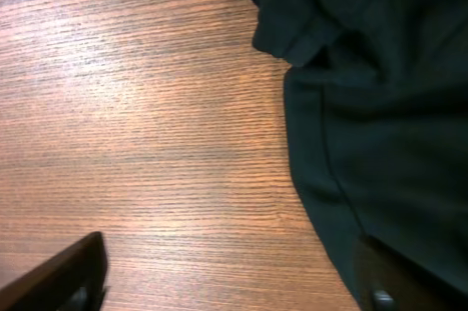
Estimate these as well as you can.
To be in line with the garment at pixel (414,32), the fingertips should slide 7.4cm to the right.
For the fingertips to be even with the garment at pixel (414,32), the arm must advance 6.9cm.
